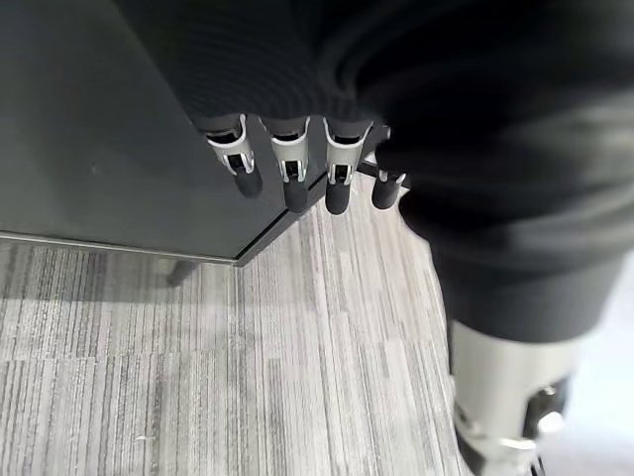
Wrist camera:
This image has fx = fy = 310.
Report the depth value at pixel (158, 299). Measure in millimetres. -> Roughly 527 millimetres from the viewpoint.
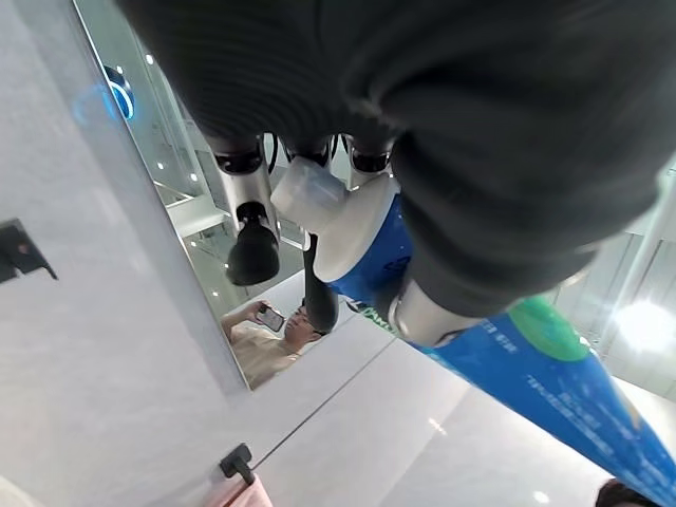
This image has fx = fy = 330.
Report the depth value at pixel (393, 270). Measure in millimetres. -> Roughly 113 millimetres from the viewpoint.
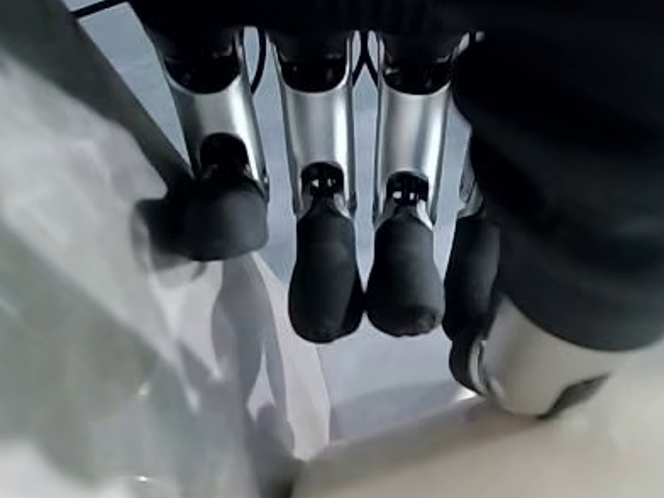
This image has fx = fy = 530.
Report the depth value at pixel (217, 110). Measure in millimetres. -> Roughly 115 millimetres from the viewpoint.
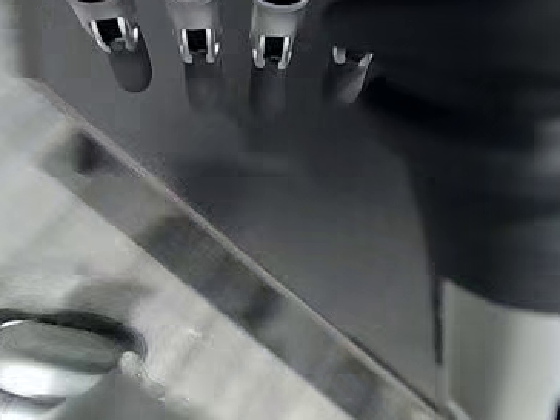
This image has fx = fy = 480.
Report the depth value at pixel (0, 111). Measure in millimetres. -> Roughly 555 millimetres from the viewpoint.
